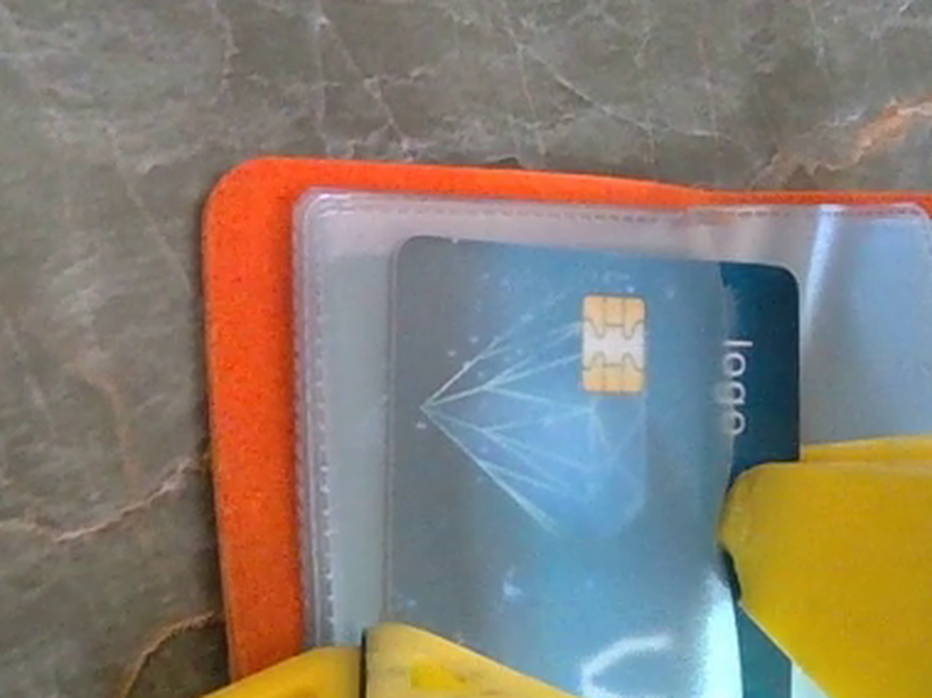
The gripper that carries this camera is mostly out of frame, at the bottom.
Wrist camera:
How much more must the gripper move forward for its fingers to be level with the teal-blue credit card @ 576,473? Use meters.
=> 0.024 meters.
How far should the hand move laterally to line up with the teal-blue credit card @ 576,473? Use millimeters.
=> 23 millimeters right.
